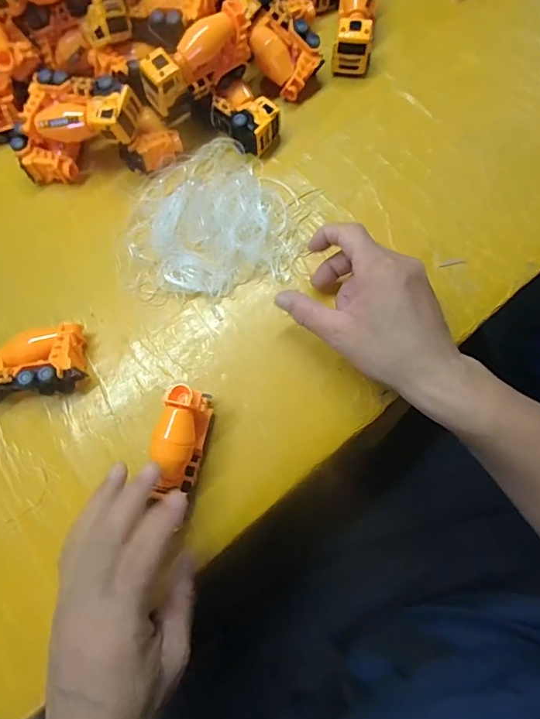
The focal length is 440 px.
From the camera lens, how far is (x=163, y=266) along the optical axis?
1.296ft

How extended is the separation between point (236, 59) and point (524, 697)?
1.713 feet

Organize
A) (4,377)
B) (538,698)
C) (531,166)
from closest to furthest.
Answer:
(538,698), (4,377), (531,166)

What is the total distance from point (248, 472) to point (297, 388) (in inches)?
3.11

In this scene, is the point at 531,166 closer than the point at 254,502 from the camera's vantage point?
No

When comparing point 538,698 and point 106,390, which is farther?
point 106,390

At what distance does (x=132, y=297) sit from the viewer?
15.87 inches

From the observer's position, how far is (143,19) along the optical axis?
0.390 m

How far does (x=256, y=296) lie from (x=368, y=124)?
0.703 feet

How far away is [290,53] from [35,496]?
18.50 inches

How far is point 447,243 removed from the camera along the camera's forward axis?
40.2 cm

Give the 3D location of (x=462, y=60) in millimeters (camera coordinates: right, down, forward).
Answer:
(198, -309, 449)

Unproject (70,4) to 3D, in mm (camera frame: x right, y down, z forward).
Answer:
(-176, -313, 367)

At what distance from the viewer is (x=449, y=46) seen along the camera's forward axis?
453 millimetres

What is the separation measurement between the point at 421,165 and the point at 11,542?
1.609ft

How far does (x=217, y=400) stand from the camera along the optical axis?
1.239 ft

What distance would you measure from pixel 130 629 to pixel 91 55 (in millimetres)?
464

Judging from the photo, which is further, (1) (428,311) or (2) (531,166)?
(2) (531,166)

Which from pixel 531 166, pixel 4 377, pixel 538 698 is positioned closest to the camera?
pixel 538 698

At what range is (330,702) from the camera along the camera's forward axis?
350 mm

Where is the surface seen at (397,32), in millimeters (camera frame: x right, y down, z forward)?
(135, -349, 459)

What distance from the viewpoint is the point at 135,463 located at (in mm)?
366

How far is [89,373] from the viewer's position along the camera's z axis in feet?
1.270
